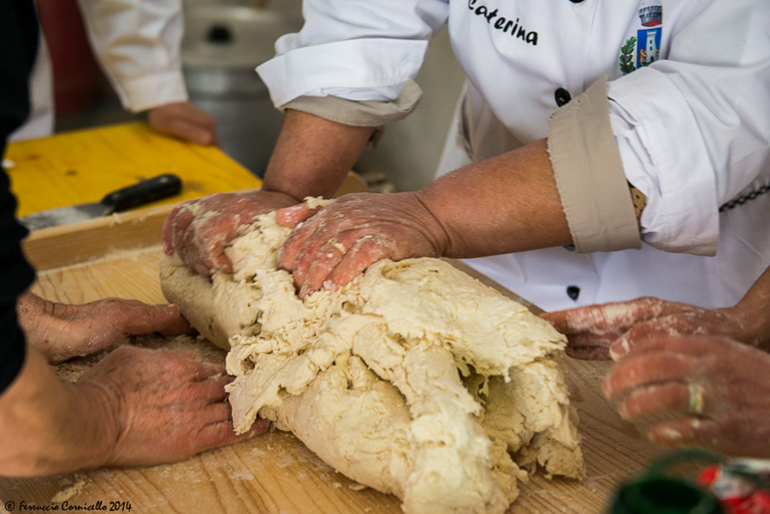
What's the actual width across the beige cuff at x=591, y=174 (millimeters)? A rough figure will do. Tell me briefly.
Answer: roughly 65 mm
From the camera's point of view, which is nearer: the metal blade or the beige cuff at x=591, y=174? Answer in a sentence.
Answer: The beige cuff is closest.
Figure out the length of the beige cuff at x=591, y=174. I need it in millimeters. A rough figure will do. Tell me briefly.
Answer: Somewhere around 150 mm.
